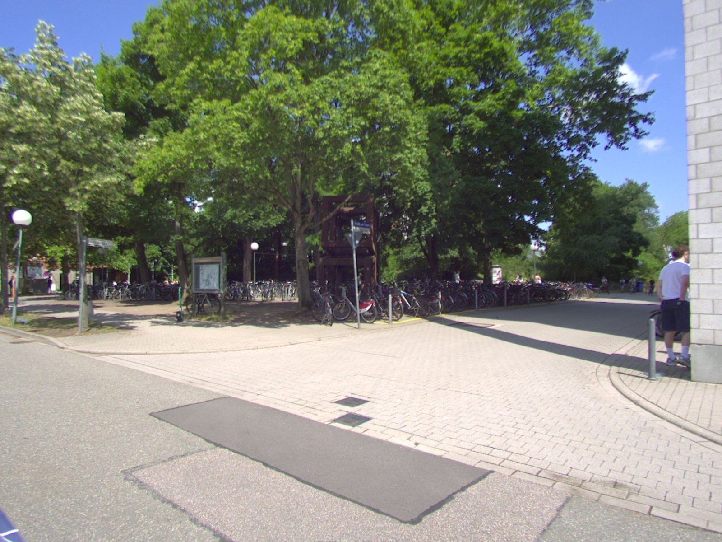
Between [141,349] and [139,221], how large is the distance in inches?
490

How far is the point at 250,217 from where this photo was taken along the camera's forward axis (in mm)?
23942

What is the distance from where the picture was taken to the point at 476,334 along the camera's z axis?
1200 cm

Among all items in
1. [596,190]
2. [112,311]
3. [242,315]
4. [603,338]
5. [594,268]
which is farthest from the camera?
[594,268]

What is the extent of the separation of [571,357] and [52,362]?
1023 centimetres

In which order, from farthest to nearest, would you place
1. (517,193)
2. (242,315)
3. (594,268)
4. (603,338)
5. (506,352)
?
1. (594,268)
2. (517,193)
3. (242,315)
4. (603,338)
5. (506,352)

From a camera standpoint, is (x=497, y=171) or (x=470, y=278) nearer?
(x=497, y=171)

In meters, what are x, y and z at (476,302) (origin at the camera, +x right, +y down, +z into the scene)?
(4.73, 1.28, 19.02)

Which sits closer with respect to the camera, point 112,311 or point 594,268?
point 112,311

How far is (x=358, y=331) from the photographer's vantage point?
12.5m

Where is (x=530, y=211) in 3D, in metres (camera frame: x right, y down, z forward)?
(6.91, -2.39, 19.02)

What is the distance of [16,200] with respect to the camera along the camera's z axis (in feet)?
54.1

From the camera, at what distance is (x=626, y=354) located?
30.0ft

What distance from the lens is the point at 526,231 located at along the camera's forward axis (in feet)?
68.5

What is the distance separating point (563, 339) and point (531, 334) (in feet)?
2.82

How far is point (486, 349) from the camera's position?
9714 millimetres

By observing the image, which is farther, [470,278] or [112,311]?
[470,278]

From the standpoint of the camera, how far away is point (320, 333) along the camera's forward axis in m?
12.4

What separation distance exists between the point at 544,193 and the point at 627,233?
45.1 m

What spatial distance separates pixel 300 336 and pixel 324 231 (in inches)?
323

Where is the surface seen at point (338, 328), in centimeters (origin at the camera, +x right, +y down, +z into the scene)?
(-67, 163, 1312)

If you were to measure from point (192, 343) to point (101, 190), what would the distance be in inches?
167

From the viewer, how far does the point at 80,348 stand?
1050 cm
